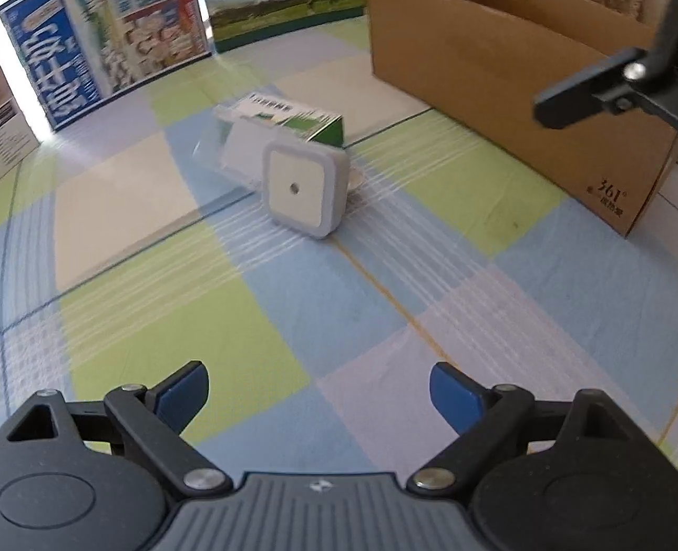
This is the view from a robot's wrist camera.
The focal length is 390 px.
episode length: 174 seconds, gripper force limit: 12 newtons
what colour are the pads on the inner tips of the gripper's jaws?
dark blue
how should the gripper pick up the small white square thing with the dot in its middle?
gently, by its opposite sides
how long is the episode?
the episode is 174 seconds long.
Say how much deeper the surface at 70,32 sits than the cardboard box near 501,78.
7.6 cm
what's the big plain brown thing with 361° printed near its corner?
it's a cardboard box.
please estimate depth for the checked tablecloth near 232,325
24.8 cm
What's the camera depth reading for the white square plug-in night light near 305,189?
26.7 cm
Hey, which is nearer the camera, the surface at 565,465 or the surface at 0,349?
the surface at 565,465
